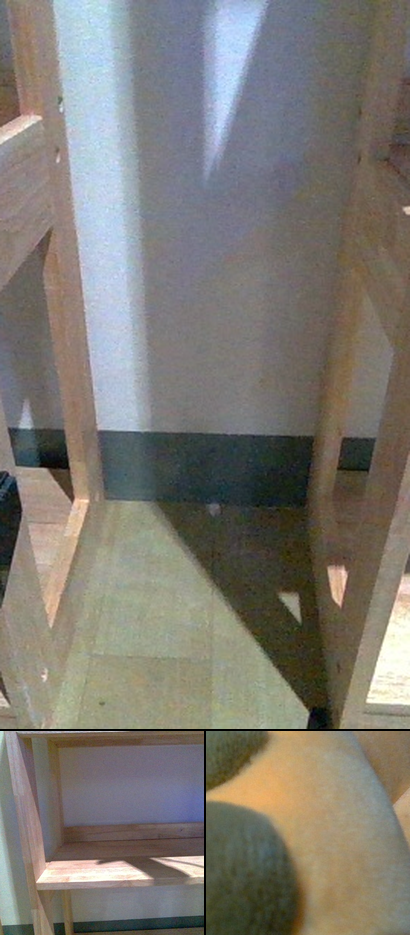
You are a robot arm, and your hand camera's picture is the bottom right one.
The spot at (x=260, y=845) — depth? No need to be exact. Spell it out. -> forty-eight millimetres
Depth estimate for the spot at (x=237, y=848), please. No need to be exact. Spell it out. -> forty-five millimetres
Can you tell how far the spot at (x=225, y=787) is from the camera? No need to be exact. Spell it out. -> sixty-one millimetres
